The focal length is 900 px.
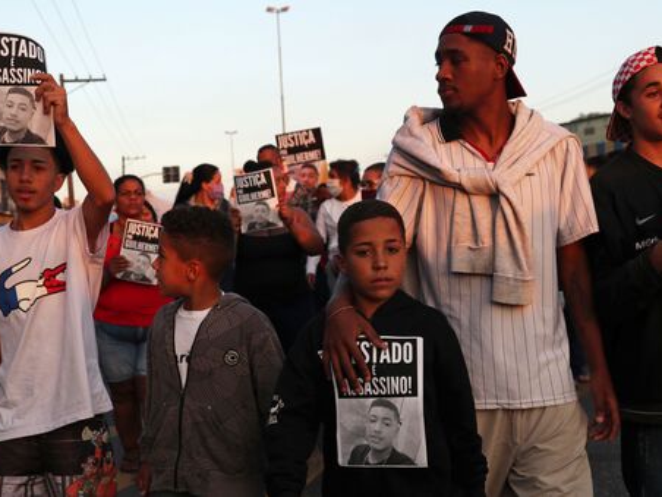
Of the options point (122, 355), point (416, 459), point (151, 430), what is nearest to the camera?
point (416, 459)

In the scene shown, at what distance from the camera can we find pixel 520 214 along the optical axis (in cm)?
278

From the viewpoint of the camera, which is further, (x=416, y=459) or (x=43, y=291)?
(x=43, y=291)

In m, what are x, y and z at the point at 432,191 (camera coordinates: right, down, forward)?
(0.34, -0.19, 2.97)

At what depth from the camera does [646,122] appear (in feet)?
10.3

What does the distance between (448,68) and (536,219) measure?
0.56m

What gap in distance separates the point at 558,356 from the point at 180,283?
4.65 feet

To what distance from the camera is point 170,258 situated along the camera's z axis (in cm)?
343

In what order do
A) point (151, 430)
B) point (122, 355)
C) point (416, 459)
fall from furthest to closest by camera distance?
point (122, 355)
point (151, 430)
point (416, 459)

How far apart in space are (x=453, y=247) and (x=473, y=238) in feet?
0.23

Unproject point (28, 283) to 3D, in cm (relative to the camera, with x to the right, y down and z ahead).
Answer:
(-121, 14, 358)

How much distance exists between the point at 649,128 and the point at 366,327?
128cm

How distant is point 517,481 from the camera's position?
2.86 m

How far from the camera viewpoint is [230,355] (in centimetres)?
327

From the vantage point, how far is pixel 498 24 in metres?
2.87

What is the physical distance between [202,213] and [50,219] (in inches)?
27.2

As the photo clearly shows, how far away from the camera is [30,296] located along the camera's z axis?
3.57 metres

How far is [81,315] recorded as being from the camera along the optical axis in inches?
142

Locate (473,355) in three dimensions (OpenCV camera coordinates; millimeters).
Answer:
(447, 335, 2816)

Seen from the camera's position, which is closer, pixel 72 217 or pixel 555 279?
pixel 555 279

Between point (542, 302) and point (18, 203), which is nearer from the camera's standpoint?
point (542, 302)

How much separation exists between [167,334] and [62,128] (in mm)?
855

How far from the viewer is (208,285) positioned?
3.43m
